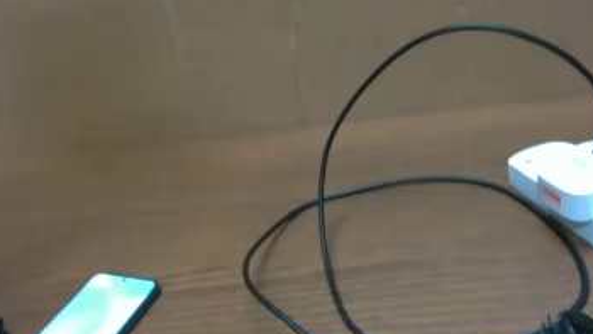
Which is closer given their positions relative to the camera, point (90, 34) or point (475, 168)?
point (475, 168)

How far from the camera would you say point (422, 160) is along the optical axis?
55.7cm

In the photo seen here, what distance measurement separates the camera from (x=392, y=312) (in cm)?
39.4

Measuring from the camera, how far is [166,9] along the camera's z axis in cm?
64.7

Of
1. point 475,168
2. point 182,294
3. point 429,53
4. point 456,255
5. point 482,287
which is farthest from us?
point 429,53

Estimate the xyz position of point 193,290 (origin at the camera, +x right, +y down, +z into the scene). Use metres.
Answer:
(-0.086, 0.103, 0.463)

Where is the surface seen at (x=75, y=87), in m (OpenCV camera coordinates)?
(-0.299, -0.108, 0.730)

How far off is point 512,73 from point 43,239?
1.776 feet

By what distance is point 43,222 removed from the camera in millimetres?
620

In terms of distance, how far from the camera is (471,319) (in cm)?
37.4

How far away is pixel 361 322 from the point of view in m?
0.393

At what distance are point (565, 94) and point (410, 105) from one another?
16.7 centimetres

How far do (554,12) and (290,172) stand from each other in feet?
1.055

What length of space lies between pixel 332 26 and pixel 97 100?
1.112ft

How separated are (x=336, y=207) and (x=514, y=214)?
0.508ft

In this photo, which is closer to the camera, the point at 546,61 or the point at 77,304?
the point at 77,304

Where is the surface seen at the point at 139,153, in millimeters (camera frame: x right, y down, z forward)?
(-207, -18, 722)

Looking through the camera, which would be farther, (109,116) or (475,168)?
(109,116)

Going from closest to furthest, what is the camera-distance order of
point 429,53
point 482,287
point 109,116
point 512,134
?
point 482,287 → point 512,134 → point 429,53 → point 109,116

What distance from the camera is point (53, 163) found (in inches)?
29.94

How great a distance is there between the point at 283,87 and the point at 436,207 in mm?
264

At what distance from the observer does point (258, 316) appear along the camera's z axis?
1.381ft

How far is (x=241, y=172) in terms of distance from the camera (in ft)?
2.034
